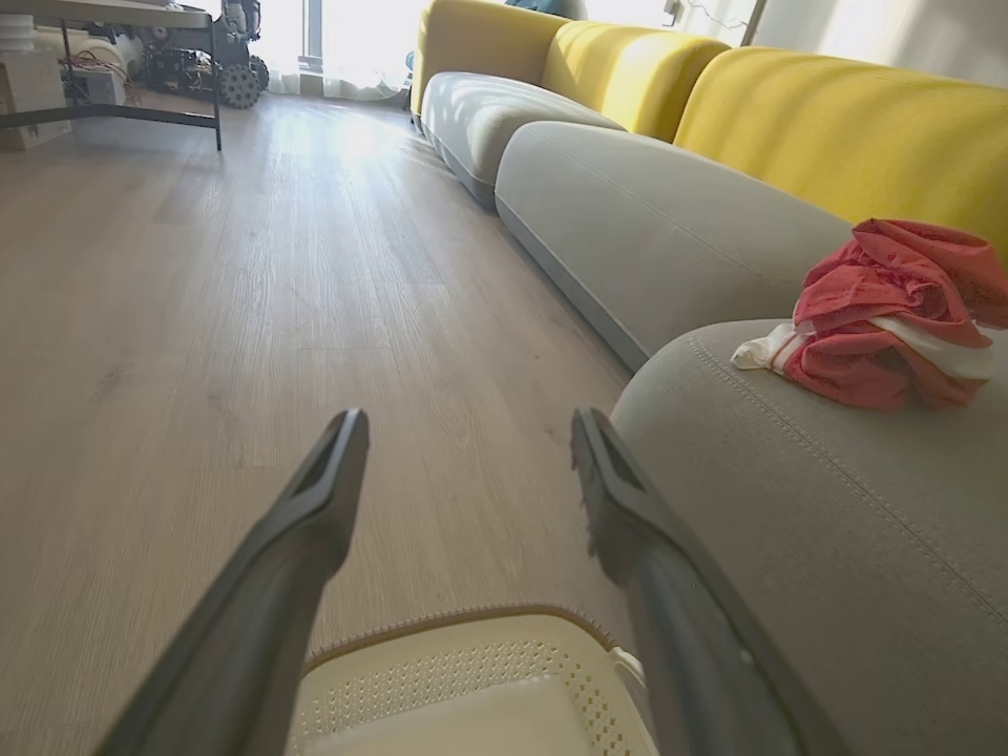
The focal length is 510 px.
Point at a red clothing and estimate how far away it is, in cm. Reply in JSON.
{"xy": [919, 274], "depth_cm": 41.4}
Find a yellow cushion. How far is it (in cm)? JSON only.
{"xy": [890, 143], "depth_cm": 109.6}
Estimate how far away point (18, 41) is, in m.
1.639
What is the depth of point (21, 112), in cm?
161.4
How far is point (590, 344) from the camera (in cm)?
120.9
